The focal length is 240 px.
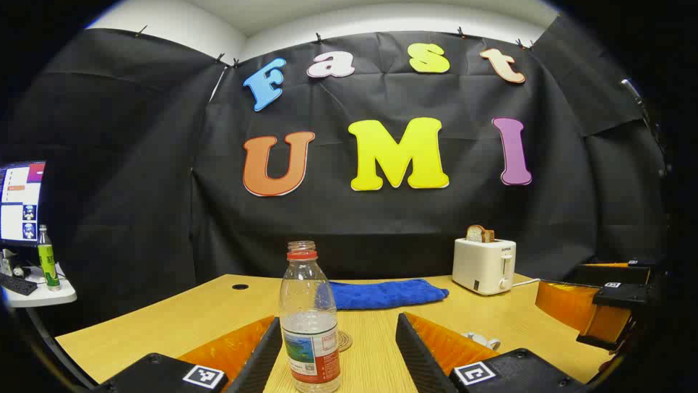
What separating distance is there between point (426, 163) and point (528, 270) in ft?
2.040

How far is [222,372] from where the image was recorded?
0.176 feet

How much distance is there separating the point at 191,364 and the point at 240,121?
3.343 feet

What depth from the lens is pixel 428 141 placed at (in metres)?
0.749

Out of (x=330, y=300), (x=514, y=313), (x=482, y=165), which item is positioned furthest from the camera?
(x=482, y=165)

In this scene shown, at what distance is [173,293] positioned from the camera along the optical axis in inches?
23.31

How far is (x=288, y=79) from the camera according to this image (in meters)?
0.899

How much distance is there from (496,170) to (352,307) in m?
0.701

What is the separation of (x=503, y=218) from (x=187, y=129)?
1343mm

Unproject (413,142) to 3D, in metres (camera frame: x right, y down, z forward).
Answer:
(0.223, -0.214, 0.754)

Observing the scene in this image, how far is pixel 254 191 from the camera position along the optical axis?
0.786m

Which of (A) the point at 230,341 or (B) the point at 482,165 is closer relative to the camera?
(A) the point at 230,341

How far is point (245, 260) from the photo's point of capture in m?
0.760

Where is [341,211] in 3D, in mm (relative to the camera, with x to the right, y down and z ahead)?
(-25, 56, 740)

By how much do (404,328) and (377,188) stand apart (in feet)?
2.111

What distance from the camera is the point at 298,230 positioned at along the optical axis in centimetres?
73.9

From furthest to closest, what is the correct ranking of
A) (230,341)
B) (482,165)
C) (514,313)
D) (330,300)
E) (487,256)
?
(482,165) > (487,256) > (514,313) > (330,300) > (230,341)

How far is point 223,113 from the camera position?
0.887 metres

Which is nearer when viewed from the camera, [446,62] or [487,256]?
[487,256]

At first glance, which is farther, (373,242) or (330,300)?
(373,242)

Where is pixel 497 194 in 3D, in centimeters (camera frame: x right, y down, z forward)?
(53.0, -2.5, 69.5)

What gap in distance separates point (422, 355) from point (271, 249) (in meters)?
0.753

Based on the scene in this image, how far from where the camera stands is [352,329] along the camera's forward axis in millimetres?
340
